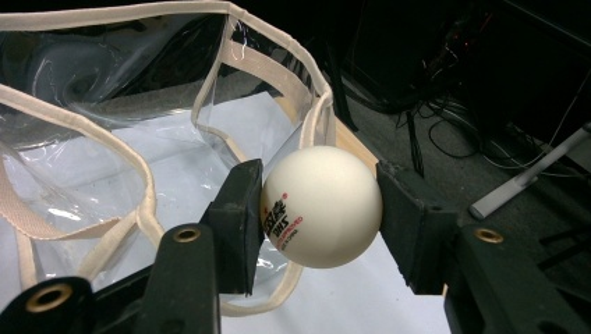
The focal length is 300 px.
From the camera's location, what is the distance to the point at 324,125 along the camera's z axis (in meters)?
0.207

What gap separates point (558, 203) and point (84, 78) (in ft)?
5.988

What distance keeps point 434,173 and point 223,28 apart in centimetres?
130.2

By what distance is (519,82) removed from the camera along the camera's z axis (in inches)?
49.14

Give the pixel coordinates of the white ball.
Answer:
[321, 208]

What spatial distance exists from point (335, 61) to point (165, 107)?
1.204m

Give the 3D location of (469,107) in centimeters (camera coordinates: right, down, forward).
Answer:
(96.3, -32.5, 166.7)

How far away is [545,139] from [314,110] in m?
1.813

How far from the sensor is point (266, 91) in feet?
1.698

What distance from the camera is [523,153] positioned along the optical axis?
1566 millimetres

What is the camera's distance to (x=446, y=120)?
166.6 cm

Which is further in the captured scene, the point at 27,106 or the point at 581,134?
the point at 581,134

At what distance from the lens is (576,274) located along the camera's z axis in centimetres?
114.8

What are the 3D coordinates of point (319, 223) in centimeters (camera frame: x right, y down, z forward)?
(0.6, 1.4, 7.6)

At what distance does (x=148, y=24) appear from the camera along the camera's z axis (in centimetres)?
25.9

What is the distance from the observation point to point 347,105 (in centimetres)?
161.0

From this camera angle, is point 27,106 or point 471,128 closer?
point 27,106

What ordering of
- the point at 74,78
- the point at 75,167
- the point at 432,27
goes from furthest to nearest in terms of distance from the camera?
the point at 432,27
the point at 75,167
the point at 74,78
